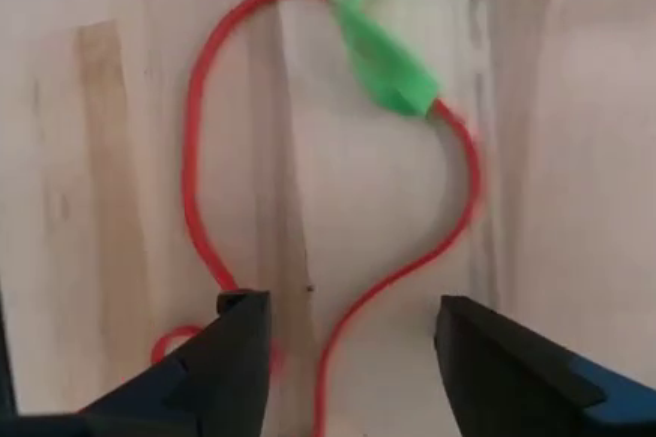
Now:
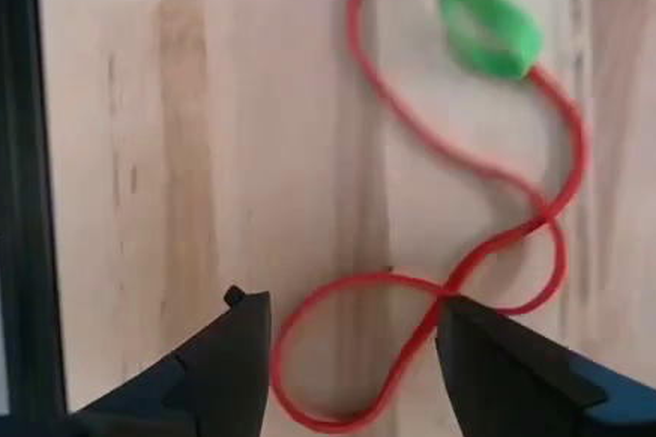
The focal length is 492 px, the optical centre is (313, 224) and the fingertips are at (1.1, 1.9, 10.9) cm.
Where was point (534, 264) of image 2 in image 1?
[441, 283]
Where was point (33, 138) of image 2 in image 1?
out of view
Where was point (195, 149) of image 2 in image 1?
[122, 175]
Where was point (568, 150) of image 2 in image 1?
[467, 179]
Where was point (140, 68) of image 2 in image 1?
[63, 96]
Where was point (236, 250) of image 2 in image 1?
[165, 278]
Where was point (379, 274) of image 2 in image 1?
[301, 295]
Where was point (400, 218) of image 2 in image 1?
[317, 243]
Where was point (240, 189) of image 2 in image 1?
[166, 222]
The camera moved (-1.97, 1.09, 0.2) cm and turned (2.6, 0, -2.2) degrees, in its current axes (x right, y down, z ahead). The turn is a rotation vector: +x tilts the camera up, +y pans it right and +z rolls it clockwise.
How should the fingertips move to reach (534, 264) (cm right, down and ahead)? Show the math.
Match in image 1: (441, 283)
Lens distortion: small
Corrected for the turn = (441, 283) rotated by (-2.6, 0, 2.2) degrees = (439, 311)
Disparity in x = 439 - 534 = -95 px
Pixels from centre = 439 - 313 = 126 px
Depth = (focal length * move right - pixels from centre * move ahead) / disparity = (492 * (-1.97) - 126 * 0.2) / (-95) = (-969.24 - 25.2) / (-95) = -994.44 / (-95) = 10.5 cm
Right of the camera = (x - centre x) * depth / focal length = (534 - 313) * 10.5 / 492 = 4.7 cm
Down from the camera = (y - centre y) * depth / focal length = (264 - 224) * 10.5 / 492 = 0.9 cm
Offset = (right, down, depth) - fingertips = (4.7, 0.9, 10.5) - (1.1, 1.9, 10.9) = (3.6, -1.0, -0.4) cm
Would closing now pinch that exact spot? maybe
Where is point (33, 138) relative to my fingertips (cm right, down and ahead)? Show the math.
Match in image 1: out of view, so can't triangulate
Estimated depth ~ 13.8 cm
Right of the camera = (x - centre x) * depth / focal length = (33 - 313) * 13.8 / 492 = -7.9 cm
Down from the camera = (y - centre y) * depth / focal length = (138 - 224) * 13.8 / 492 = -2.4 cm
Offset = (right, down, depth) - fingertips = (-7.9, -2.4, 13.8) - (1.1, 1.9, 10.9) = (-9.0, -4.3, 2.9) cm
Would closing now pinch that exact spot? no
